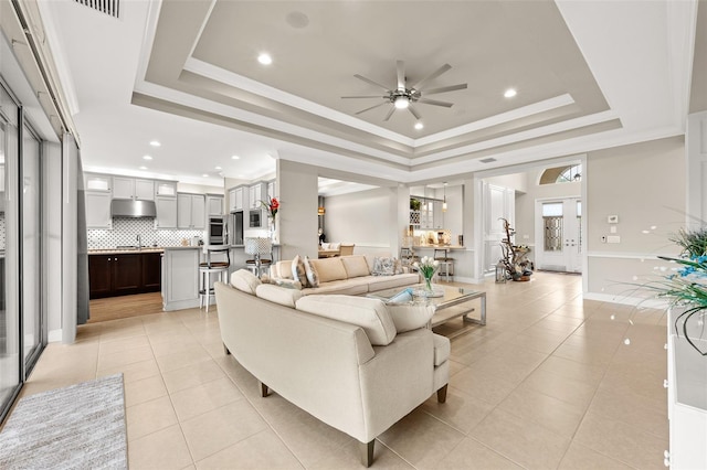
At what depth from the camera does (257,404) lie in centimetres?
228

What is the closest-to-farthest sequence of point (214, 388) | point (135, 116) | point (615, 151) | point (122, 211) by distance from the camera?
point (214, 388) < point (135, 116) < point (615, 151) < point (122, 211)

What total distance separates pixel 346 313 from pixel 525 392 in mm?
1672

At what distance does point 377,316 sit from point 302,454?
0.91m

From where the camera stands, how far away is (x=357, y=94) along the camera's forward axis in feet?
14.2

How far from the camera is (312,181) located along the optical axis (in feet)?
20.8

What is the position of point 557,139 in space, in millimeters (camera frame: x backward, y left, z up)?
(-5246, -3489, 1636)

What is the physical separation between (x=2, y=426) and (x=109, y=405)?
57 cm

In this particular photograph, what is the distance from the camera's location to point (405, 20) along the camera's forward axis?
9.40 ft

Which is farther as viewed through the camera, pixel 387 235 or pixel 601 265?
pixel 387 235

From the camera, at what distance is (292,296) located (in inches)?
87.7

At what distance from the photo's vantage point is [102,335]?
3.78 m

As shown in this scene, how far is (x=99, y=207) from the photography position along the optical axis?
22.3 feet

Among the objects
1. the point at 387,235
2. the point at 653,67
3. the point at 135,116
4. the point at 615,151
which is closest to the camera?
the point at 653,67

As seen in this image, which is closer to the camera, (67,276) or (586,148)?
(67,276)

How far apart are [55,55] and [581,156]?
7.37 meters

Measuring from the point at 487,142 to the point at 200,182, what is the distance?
23.7ft

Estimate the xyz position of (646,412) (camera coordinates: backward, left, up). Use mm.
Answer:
(-2109, -2019, -1220)

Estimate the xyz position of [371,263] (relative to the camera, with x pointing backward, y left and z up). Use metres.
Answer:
(-5.90, -0.35, -0.54)

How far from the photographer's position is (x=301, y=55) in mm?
3406

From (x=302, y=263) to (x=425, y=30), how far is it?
3215 millimetres

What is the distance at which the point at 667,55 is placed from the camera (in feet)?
9.26

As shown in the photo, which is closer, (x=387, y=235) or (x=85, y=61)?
(x=85, y=61)
